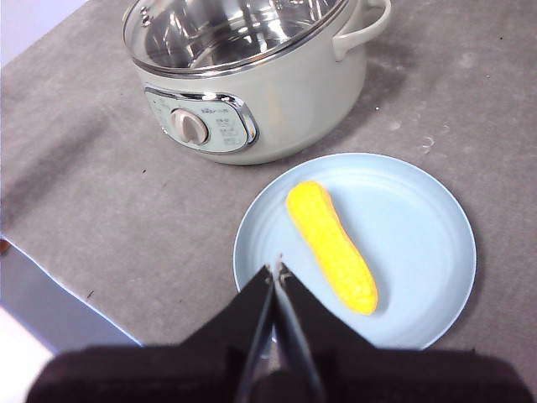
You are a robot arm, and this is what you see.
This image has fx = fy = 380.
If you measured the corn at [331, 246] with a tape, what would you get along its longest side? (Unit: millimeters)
Maybe 131 mm.

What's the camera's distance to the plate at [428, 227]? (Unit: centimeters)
Estimated at 33.7 cm.

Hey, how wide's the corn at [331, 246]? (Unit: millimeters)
Just about 35 mm.

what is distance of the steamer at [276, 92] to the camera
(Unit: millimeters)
The depth is 330 mm.

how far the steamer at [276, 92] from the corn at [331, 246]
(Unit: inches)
It's about 5.6 in.

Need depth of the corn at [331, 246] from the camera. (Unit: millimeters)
I'd estimate 322 mm.

